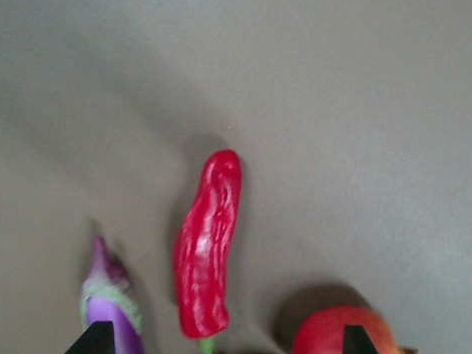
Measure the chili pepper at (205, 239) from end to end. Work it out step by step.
True size ≈ 12.5 cm
Endpoints: (196, 337), (213, 155)
Size in pixels = √((213 − 196)² + (337 − 155)²) = 183 px
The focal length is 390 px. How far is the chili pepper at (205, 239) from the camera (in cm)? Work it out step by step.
Distance from the camera = focal length × true size ÷ size in pixels = 390 × 12.5 ÷ 183 = 26.6 cm
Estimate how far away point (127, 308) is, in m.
0.28
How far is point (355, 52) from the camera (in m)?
0.26
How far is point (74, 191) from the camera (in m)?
0.28
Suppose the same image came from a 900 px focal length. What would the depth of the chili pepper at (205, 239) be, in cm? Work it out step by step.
Distance from the camera = focal length × true size ÷ size in pixels = 900 × 12.5 ÷ 183 = 61.5 cm
